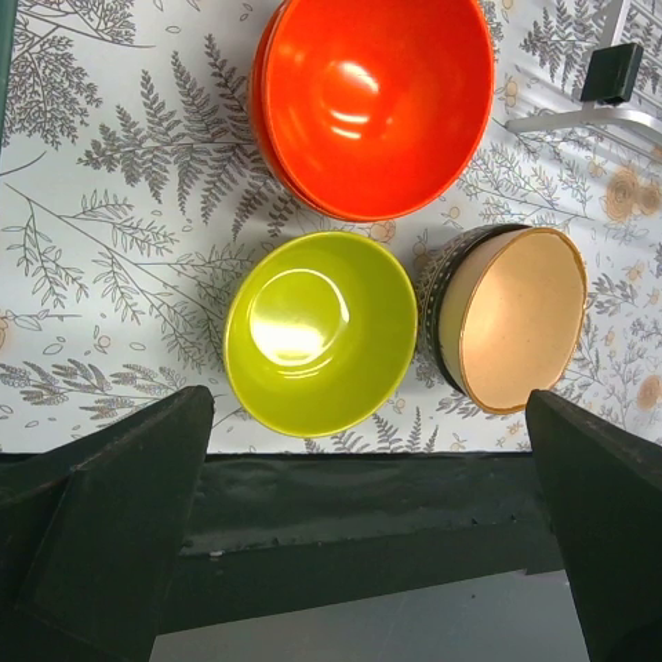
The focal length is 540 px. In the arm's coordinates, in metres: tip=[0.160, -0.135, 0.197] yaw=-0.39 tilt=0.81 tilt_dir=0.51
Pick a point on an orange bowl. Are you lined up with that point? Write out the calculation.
Orange bowl: at (378, 88)
Where the gripper would land if lowered vertically: (190, 293)
Gap right in the picture ~ 0.085 m
Gap up in the picture ~ 0.103 m
Picture right, in the arm's axes = (cos(yaw), sin(yaw)) = (cos(-0.39), sin(-0.39)) = (0.925, -0.380)
Picture up, in the arm's axes = (-sin(yaw), cos(yaw)) = (0.380, 0.925)
Move = gap right * picture right + gap up * picture up = 0.085 * (0.925, -0.380) + 0.103 * (0.380, 0.925) = (0.118, 0.063) m
Target = tip + move = (0.160, -0.135) + (0.118, 0.063) = (0.278, -0.072) m
Distance to move = sqrt(0.118**2 + 0.063**2) = 0.134 m
Lined up (within 0.02 m)? 0.134 >= 0.02, so no
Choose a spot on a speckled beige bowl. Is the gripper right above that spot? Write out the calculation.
Speckled beige bowl: at (513, 306)
Where the gripper would land if lowered vertically: (190, 293)
Gap right in the picture ~ 0.205 m
Gap up in the picture ~ -0.024 m
Picture right, in the arm's axes = (cos(yaw), sin(yaw)) = (cos(-0.39), sin(-0.39)) = (0.925, -0.380)
Picture up, in the arm's axes = (-sin(yaw), cos(yaw)) = (0.380, 0.925)
Move = gap right * picture right + gap up * picture up = 0.205 * (0.925, -0.380) + (-0.024) * (0.380, 0.925) = (0.181, -0.100) m
Target = tip + move = (0.160, -0.135) + (0.181, -0.100) = (0.341, -0.235) m
Distance to move = sqrt(0.181**2 + (-0.100)**2) = 0.207 m
Lined up (within 0.02 m)? 0.207 >= 0.02, so no
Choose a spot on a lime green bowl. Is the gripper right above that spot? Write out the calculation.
Lime green bowl: at (320, 330)
Where the gripper would land if lowered vertically: (190, 293)
Gap right in the picture ~ 0.074 m
Gap up in the picture ~ -0.029 m
Picture right, in the arm's axes = (cos(yaw), sin(yaw)) = (cos(-0.39), sin(-0.39)) = (0.925, -0.380)
Picture up, in the arm's axes = (-sin(yaw), cos(yaw)) = (0.380, 0.925)
Move = gap right * picture right + gap up * picture up = 0.074 * (0.925, -0.380) + (-0.029) * (0.380, 0.925) = (0.057, -0.055) m
Target = tip + move = (0.160, -0.135) + (0.057, -0.055) = (0.217, -0.190) m
Distance to move = sqrt(0.057**2 + (-0.055)**2) = 0.079 m
Lined up (within 0.02 m)? 0.079 >= 0.02, so no
